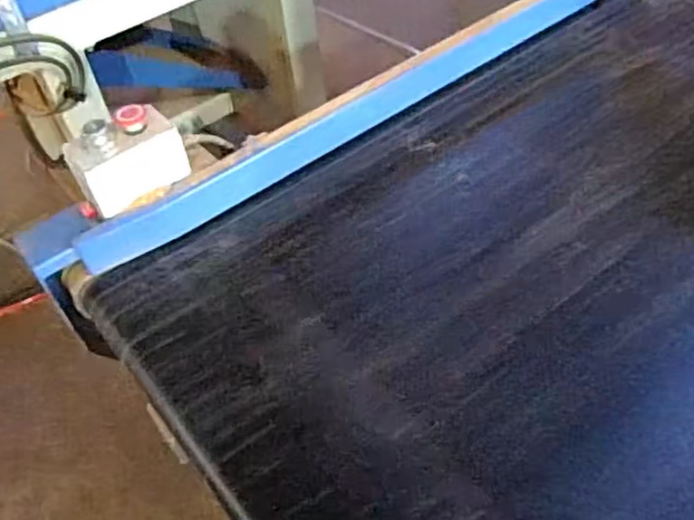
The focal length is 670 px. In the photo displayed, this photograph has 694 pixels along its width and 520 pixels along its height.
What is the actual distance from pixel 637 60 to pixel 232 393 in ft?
2.679

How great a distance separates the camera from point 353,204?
3.006ft

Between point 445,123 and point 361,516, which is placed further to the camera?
point 445,123

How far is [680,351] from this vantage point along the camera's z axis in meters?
0.712

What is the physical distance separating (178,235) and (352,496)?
0.428 metres

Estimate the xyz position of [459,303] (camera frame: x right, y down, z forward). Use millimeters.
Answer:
(128, 49, 764)

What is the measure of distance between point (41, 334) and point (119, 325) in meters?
1.351

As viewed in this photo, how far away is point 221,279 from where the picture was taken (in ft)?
2.784

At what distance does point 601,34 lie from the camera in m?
1.106

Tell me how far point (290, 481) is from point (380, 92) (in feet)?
1.933

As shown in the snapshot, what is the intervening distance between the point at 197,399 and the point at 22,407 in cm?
136.8

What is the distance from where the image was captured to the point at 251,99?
2196mm

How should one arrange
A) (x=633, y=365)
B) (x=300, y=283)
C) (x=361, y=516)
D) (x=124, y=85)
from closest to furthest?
(x=361, y=516), (x=633, y=365), (x=300, y=283), (x=124, y=85)

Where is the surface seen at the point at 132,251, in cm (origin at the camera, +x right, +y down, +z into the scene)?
(-27.6, -1.1, 87.1)

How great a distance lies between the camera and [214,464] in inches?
26.87

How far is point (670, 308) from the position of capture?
744 mm

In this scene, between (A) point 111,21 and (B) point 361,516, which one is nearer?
(B) point 361,516

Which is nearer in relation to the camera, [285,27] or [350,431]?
[350,431]

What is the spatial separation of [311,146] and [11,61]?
2.429 ft

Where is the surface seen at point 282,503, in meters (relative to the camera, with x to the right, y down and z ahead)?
(-0.063, 0.235, 0.652)

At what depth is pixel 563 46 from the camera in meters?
1.086

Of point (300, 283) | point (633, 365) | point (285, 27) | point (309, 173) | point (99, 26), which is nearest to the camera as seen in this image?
point (633, 365)

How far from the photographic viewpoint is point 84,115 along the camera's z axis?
1.496m
